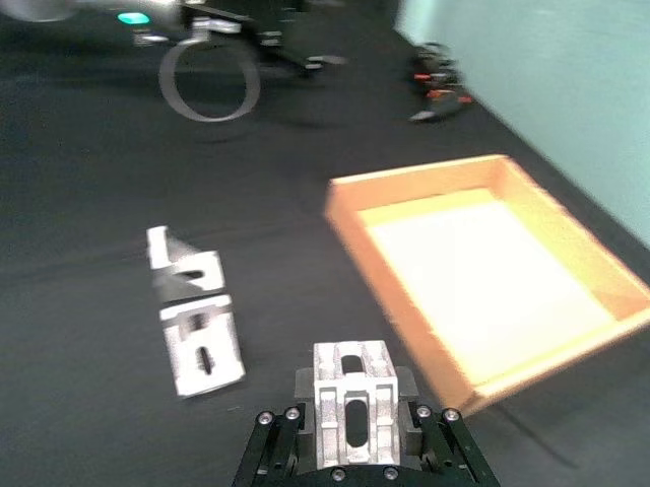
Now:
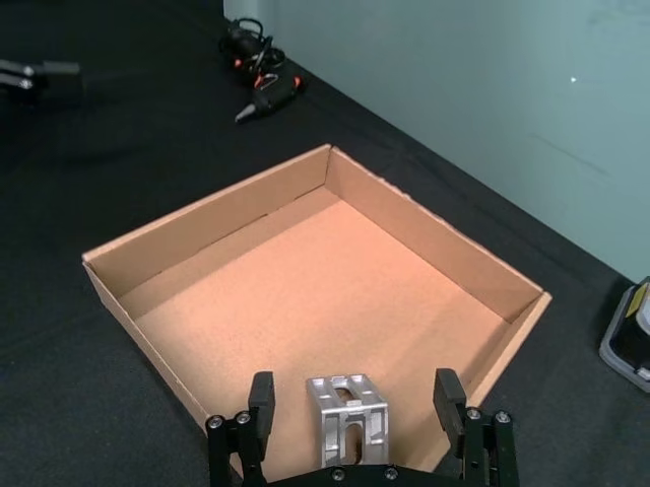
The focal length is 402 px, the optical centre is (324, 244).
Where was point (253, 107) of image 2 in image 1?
[428, 113]
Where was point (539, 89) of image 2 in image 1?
out of view
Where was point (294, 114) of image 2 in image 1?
[457, 125]
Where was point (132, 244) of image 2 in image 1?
[351, 182]
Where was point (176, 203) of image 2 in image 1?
[365, 169]
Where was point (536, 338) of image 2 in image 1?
[635, 339]
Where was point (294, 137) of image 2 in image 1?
[455, 143]
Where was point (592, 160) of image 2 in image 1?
out of view
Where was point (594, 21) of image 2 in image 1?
out of view
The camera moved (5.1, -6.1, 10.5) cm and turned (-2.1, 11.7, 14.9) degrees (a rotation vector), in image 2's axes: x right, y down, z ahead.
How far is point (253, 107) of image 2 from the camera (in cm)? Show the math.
Same point in image 1: (428, 113)
Lens distortion: small
Without the rotation = (428, 113) rotated by (2.1, -11.7, -14.9) degrees = (307, 88)
Parallax in x = 307 − 253 = 54 px
Pixels from centre = 307 − 324 = -17 px
Depth = (focal length × move right − pixels from centre × move ahead) / parallax = (402 × 5.1 − (-17) × 10.5) / 54 = (2050.2 − (-178.5)) / 54 = 2228.7 / 54 = 41.3 cm
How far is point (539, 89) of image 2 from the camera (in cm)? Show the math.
Same point in image 1: out of view, so can't triangulate
Depth by eye ≈ 57.5 cm
